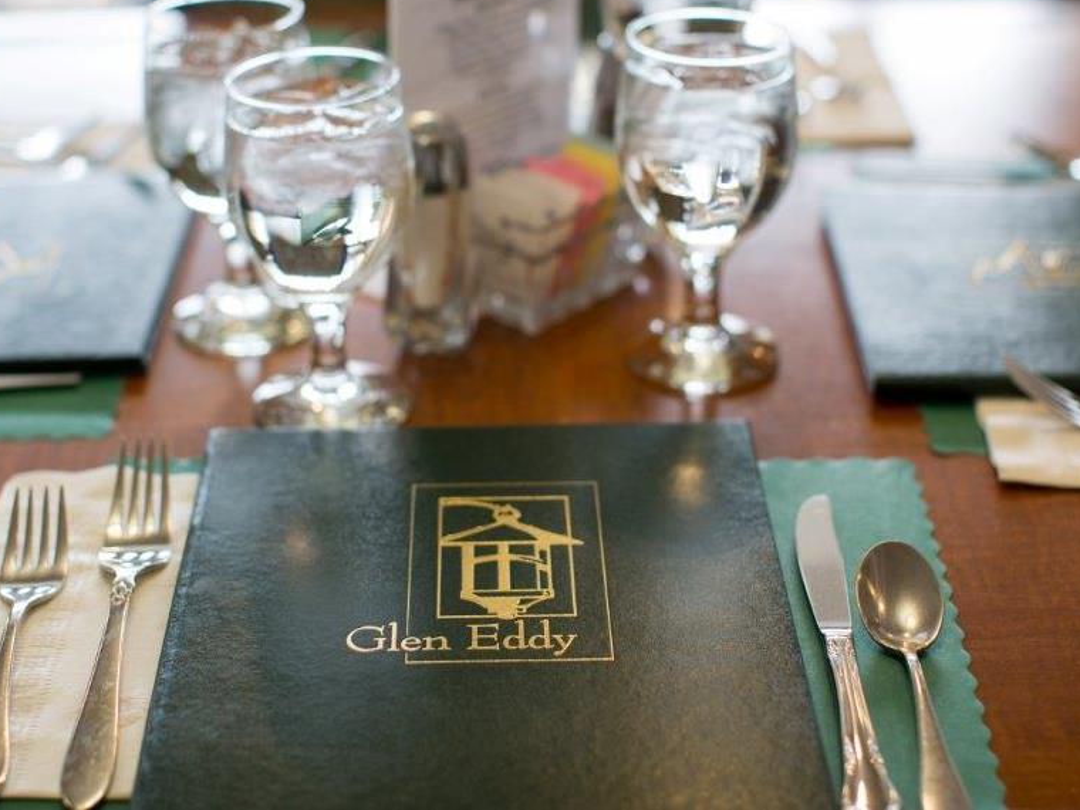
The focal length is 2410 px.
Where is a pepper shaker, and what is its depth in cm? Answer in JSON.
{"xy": [435, 245], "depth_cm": 113.5}
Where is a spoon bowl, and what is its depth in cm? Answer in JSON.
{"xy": [900, 597], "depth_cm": 94.0}
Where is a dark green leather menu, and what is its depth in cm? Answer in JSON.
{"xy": [481, 628], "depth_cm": 91.2}
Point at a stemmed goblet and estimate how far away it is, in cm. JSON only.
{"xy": [706, 176], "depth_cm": 107.2}
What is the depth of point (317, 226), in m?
1.019
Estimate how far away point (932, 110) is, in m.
1.461
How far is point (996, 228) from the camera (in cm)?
123.5
